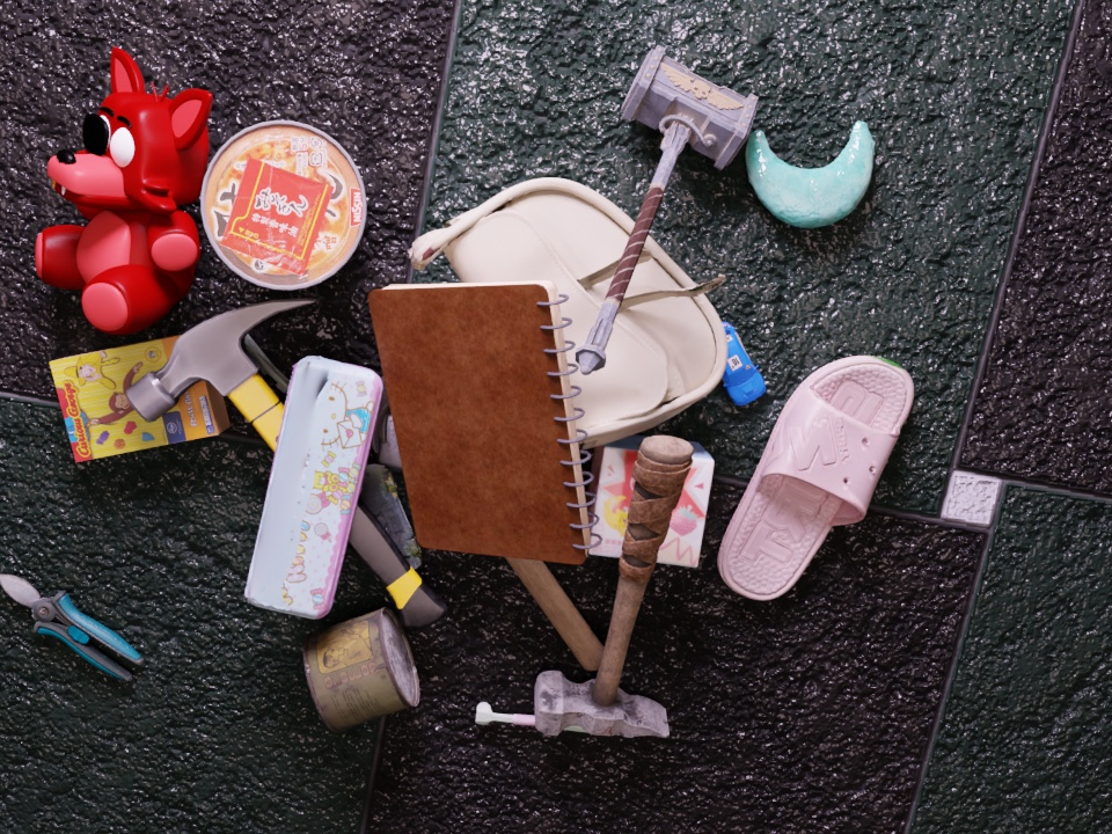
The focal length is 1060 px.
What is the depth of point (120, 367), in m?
0.898
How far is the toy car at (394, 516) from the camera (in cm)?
93.5
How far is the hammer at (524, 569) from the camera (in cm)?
92.5
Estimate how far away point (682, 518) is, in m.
0.863
